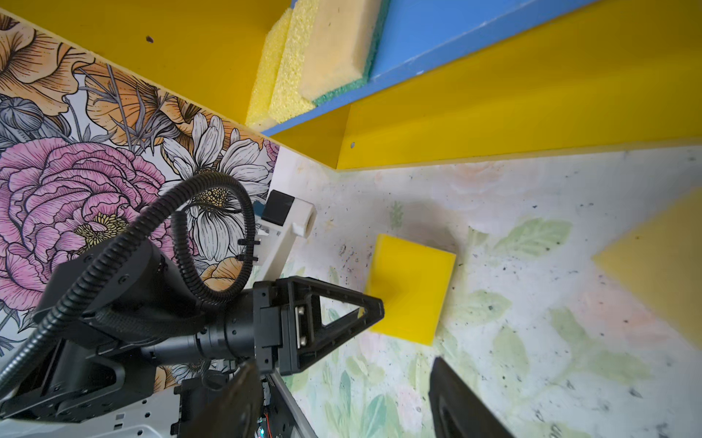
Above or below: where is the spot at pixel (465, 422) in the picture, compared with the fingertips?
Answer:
below
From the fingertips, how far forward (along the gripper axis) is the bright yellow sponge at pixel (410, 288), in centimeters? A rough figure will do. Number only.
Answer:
12
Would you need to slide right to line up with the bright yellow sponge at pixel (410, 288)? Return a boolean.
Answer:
true
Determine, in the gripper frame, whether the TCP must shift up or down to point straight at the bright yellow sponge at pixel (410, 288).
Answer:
down
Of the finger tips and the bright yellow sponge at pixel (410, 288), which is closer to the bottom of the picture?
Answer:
the finger tips
